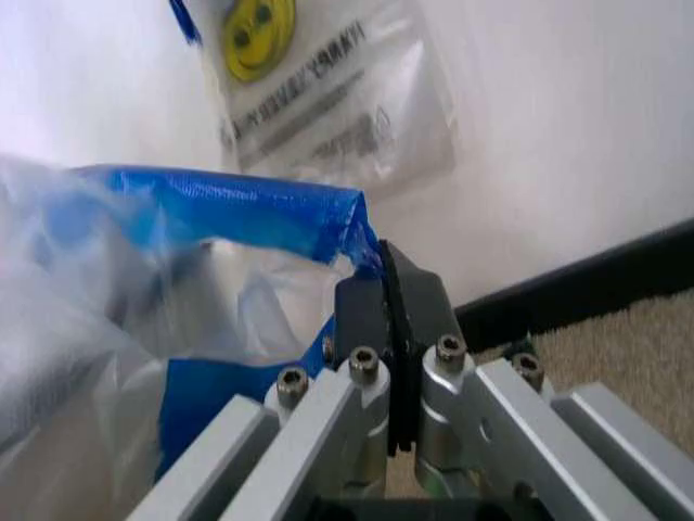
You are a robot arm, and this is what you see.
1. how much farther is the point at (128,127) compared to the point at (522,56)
Approximately 20.0 centimeters.
